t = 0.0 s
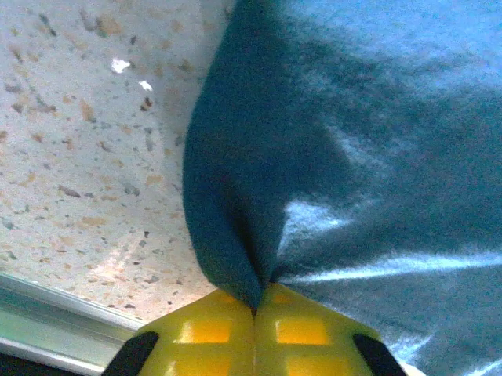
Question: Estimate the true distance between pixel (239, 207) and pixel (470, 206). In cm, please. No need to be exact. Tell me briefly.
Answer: Close to 6 cm.

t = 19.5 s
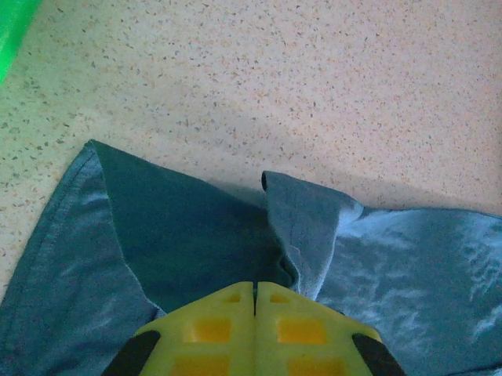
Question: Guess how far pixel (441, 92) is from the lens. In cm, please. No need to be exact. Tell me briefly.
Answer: Maybe 37 cm.

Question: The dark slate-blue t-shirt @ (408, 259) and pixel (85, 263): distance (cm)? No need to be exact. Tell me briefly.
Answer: It's about 32 cm.

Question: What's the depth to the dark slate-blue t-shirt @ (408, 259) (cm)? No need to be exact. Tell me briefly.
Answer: 34 cm.

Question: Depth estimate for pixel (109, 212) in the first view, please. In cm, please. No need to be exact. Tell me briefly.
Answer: It's 8 cm away.

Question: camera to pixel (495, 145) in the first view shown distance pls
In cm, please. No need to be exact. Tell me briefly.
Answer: Depth: 6 cm.

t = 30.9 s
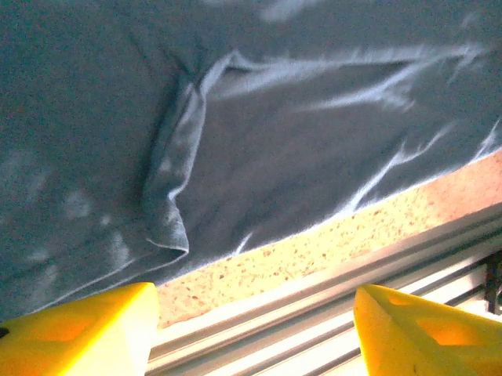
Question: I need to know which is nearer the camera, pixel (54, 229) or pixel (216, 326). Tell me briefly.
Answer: Pixel (54, 229), I think.

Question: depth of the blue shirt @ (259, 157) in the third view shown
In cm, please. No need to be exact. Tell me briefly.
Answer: 19 cm, roughly.

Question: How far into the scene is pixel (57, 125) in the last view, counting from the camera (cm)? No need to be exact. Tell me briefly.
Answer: It's roughly 14 cm from the lens.

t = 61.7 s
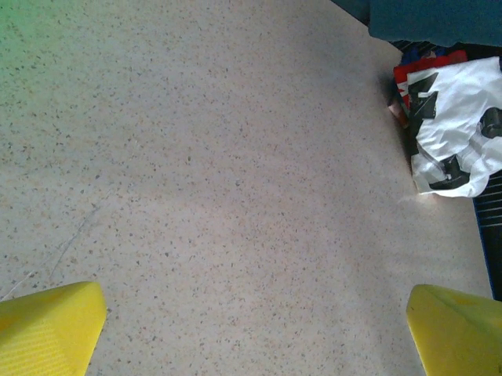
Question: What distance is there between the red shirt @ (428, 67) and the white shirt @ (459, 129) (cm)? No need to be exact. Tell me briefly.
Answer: Roughly 13 cm.

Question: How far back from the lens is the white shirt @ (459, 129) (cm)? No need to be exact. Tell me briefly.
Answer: Approximately 54 cm.

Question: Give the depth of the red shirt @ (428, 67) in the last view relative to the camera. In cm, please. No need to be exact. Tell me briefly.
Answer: 56 cm.

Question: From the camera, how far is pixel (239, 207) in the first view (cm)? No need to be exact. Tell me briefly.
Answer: The camera is 7 cm from pixel (239, 207) in the first view.

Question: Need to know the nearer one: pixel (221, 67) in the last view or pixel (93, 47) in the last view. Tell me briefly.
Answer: Pixel (93, 47) in the last view is the nearer one.

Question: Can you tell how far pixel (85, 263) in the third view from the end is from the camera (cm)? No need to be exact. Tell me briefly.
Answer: Roughly 20 cm from the viewpoint.

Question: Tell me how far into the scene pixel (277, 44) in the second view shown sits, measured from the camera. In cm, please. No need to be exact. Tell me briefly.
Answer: Somewhere near 27 cm.

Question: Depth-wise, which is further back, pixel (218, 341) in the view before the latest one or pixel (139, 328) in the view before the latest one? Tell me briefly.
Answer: That would be pixel (218, 341) in the view before the latest one.

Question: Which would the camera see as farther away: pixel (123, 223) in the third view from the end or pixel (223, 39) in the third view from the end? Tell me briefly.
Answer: Pixel (223, 39) in the third view from the end, it's more distant.

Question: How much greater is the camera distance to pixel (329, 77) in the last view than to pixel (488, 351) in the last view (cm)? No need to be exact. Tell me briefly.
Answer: 46 cm.

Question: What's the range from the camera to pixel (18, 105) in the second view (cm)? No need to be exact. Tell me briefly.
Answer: The camera is 19 cm from pixel (18, 105) in the second view.

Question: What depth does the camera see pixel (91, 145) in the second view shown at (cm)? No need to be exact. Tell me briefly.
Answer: 21 cm or so.

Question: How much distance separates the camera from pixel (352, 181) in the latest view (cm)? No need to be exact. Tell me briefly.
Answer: It's roughly 48 cm from the lens.

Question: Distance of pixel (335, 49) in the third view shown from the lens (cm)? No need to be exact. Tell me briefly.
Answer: Estimated at 19 cm.

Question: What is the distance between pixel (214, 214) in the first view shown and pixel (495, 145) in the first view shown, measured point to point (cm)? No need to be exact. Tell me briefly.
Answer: That's roughly 6 cm.

